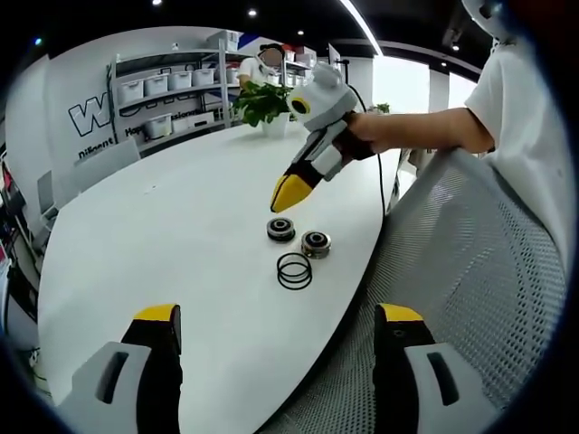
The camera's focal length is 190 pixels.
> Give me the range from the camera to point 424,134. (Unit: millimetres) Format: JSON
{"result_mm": 209}
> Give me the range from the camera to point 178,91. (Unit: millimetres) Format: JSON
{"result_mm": 1565}
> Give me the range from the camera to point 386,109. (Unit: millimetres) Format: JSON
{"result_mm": 3243}
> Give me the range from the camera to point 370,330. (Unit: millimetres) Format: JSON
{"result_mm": 167}
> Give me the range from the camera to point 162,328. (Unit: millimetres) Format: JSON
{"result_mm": 70}
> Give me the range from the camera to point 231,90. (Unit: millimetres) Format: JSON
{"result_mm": 2500}
